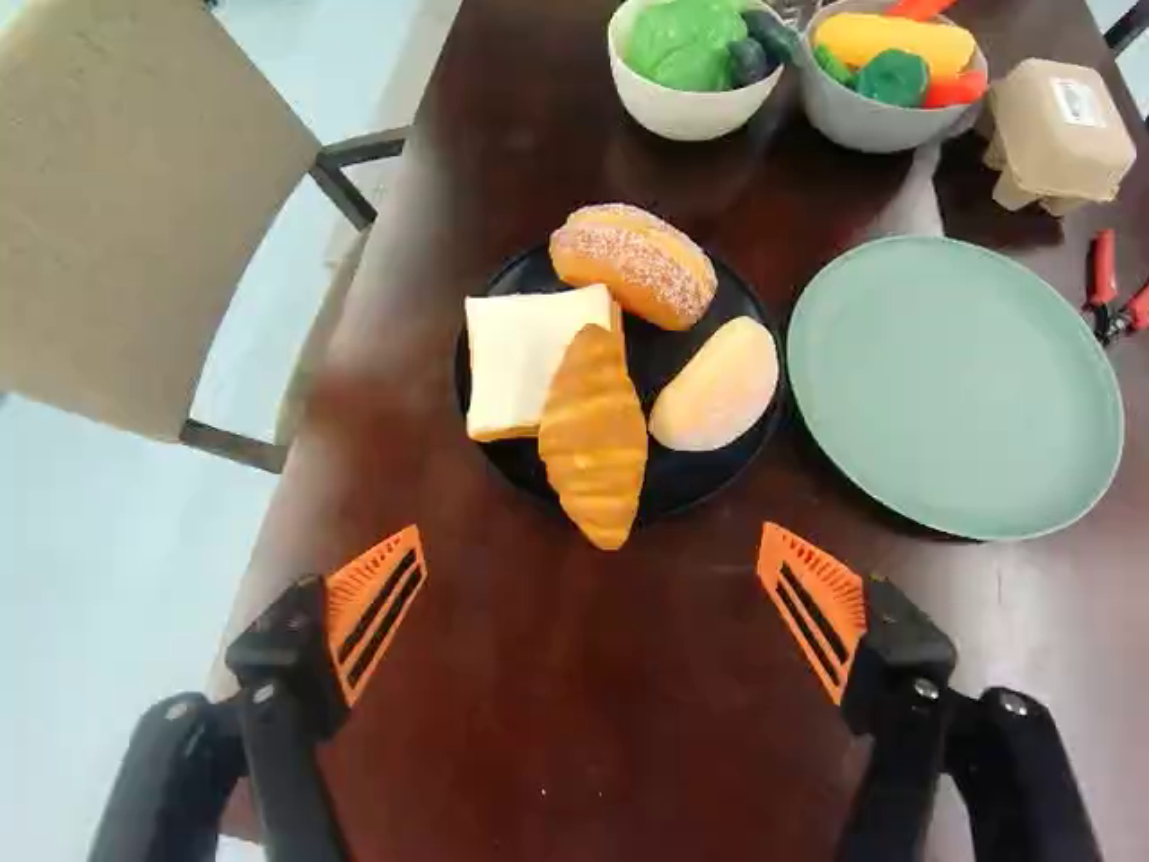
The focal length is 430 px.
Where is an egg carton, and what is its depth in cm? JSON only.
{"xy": [1060, 135], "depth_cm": 34.0}
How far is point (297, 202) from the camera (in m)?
1.396
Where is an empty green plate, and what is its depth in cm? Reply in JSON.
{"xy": [954, 385], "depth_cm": 33.7}
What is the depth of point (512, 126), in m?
0.439
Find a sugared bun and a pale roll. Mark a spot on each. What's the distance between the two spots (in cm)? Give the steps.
Sugared bun: at (636, 266), depth: about 31.6 cm
Pale roll: at (715, 385), depth: about 28.8 cm
Difference across the image: about 10.4 cm
Depth difference = 31.6 - 28.8 = 2.8 cm
Total distance = sqrt(difference across the image^2 + depth difference^2) = sqrt(10.4^2 + 2.8^2) = 10.8 cm
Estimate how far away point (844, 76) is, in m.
0.376
